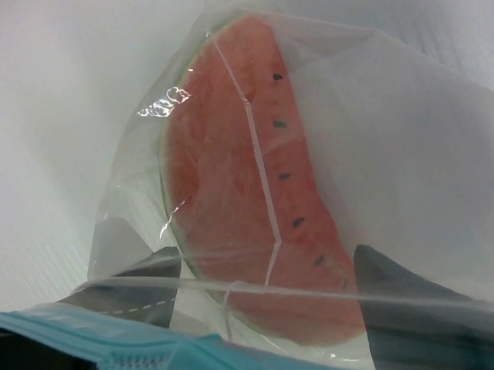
[request] Suppose someone exchanges the positions of the light blue zip strip seen at (x=66, y=328) and the watermelon slice seen at (x=253, y=223); where would the light blue zip strip seen at (x=66, y=328) sit relative to the watermelon slice seen at (x=253, y=223) in the photo, right or left?
[reply] Right.
[request] If they were matching objects, which would take up more pixels in this wrist-camera shot, the watermelon slice seen at (x=253, y=223) or the light blue zip strip seen at (x=66, y=328)?
[reply] The light blue zip strip.
[request] Would the light blue zip strip seen at (x=66, y=328) be cut away before the middle if you cropped the photo bit by bit from its right side?
[reply] No.
[request] Which of the watermelon slice seen at (x=253, y=223) or the light blue zip strip seen at (x=66, y=328) would a ball rolled straight from the camera at constant speed take longer to hit, if aimed at each in turn?
[reply] The watermelon slice.
